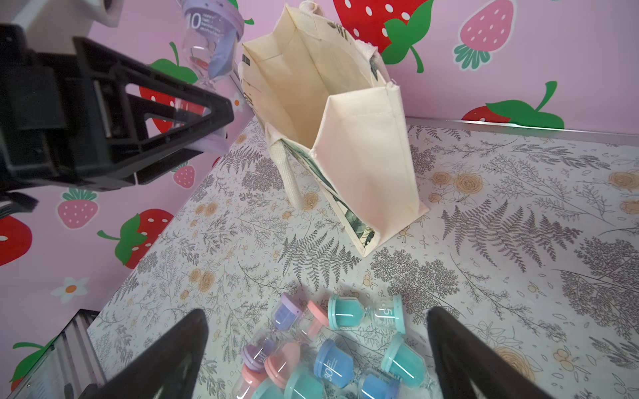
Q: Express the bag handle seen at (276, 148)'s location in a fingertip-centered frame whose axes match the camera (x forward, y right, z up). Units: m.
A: 0.132, -0.040, 0.095
